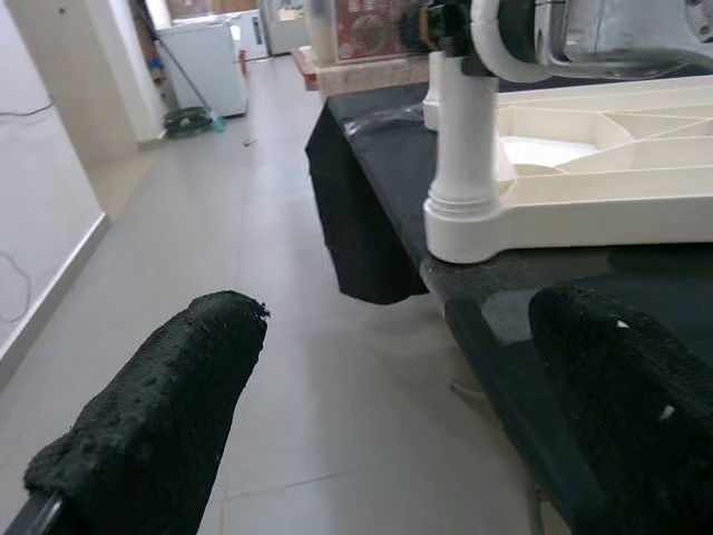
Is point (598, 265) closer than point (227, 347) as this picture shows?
No

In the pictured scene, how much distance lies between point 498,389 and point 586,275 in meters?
0.118

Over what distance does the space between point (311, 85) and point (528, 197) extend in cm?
93.6

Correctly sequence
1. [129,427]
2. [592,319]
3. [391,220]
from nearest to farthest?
[129,427]
[592,319]
[391,220]

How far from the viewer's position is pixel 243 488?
0.929m

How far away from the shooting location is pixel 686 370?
0.064m

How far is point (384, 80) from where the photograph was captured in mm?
1109

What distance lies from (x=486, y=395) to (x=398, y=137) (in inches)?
15.50

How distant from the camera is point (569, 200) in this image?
31.4 centimetres

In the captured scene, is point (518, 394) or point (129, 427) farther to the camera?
point (518, 394)

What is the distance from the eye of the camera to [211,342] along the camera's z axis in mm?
78

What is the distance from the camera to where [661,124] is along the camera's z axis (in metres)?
0.406

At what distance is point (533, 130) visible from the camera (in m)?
0.491

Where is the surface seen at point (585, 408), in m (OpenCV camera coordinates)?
(0.039, 0.025, 0.080)

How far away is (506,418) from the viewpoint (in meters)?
0.208

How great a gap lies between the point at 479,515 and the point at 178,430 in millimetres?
898

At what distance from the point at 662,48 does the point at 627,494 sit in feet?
0.558

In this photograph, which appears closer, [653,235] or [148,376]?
[148,376]

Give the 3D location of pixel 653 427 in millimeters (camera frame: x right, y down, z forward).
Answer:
(41, 22, 64)

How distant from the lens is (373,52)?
1.105 metres

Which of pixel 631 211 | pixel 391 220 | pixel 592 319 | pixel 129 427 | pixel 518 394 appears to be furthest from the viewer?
pixel 391 220

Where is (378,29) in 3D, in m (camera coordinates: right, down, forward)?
(0.037, -0.561, 1.077)
